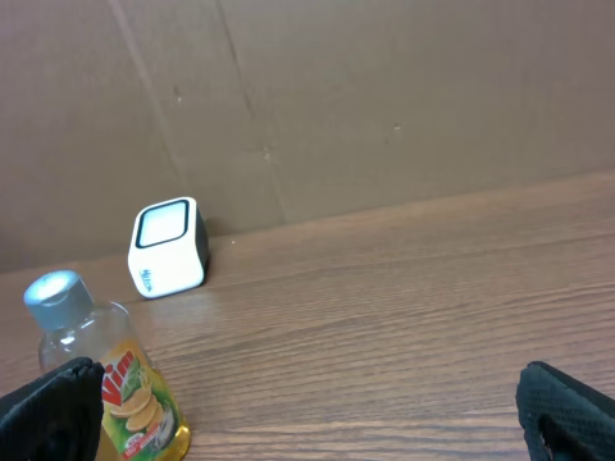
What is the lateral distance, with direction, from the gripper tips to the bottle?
left: 14.5 centimeters
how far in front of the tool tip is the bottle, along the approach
approx. 13.5 centimeters
